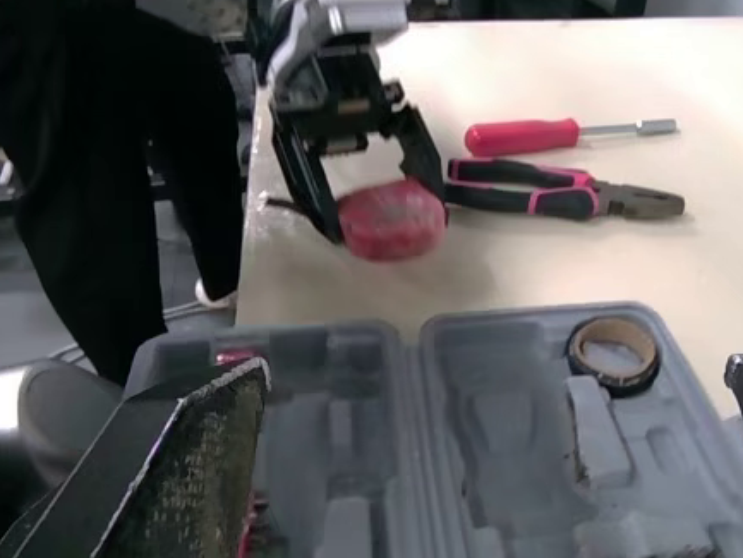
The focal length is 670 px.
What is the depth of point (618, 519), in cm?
25.5
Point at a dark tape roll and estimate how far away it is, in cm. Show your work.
Location: (599, 330)
Edges: (574, 329), (654, 377)
Apparent size = √((654 − 574)² + (377 − 329)²) = 93 px
Physical size ≈ 4.2 cm
Distance from the camera = focal length × physical size / apparent size = 670 × 4.2 / 93 = 30.3 cm
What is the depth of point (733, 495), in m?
0.26
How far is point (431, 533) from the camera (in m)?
0.25
